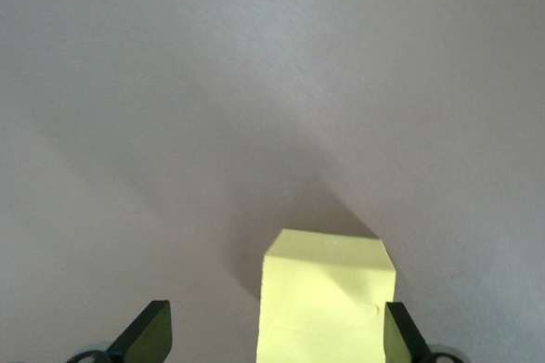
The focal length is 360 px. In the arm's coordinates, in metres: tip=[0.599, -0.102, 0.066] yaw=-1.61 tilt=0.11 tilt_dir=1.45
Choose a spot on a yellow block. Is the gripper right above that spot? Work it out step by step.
Yellow block: pixel (327, 283)
Where the gripper would land: (279, 315)
Gap right in the picture ≈ 0.022 m
Gap up in the picture ≈ 0.016 m
Picture right, in the arm's axes = (cos(yaw), sin(yaw)) = (cos(-1.61), sin(-1.61)) = (-0.039, -0.999)
Picture up, in the arm's axes = (-sin(yaw), cos(yaw)) = (0.999, -0.039)
Move = gap right × picture right + gap up × picture up = 0.022 × (-0.039, -0.999) + 0.016 × (0.999, -0.039) = (0.015, -0.023) m
Target = tip + move = (0.599, -0.102) + (0.015, -0.023) = (0.614, -0.125) m
Distance to move = √(0.015² + (-0.023)²) = 0.027 m
Lined up (within 0.02 m)? 0.027 ≥ 0.02, so no
